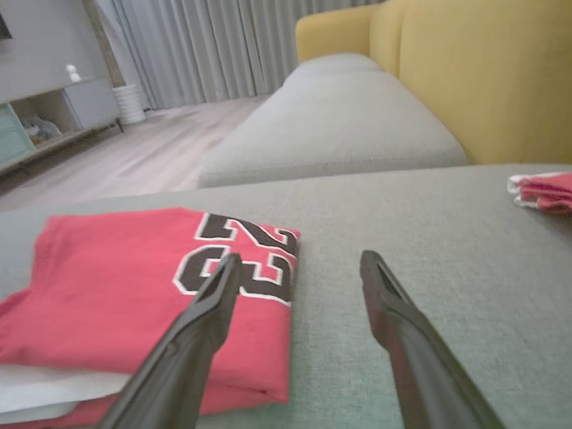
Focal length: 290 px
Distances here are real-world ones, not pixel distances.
1. Determine the distance from pixel (234, 86) to pixel (216, 21). A rough figure will do.
65cm
2. From where the camera sits, does pixel (383, 218) lie nearer than pixel (234, 86)?
yes
3. As seen in the photo, which lies farther from the camera: pixel (290, 127) or pixel (415, 58)?
pixel (415, 58)
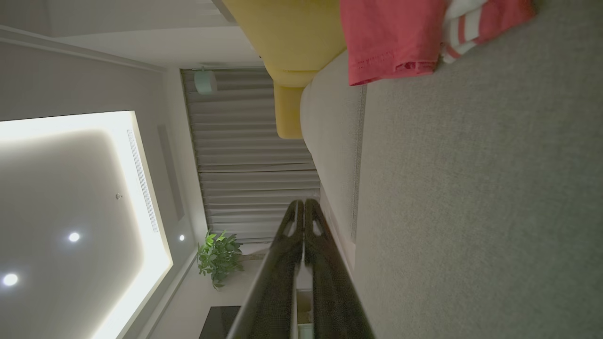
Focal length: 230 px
4. Determine the distance from pixel (173, 51) to pixel (226, 301). A rough figure will do.
294cm
5. From where the camera sits, does pixel (88, 310) lie nearer than pixel (158, 115)?
yes
6. As seen in the photo, which lies farther from the camera: pixel (165, 213) or pixel (508, 181)?
pixel (165, 213)
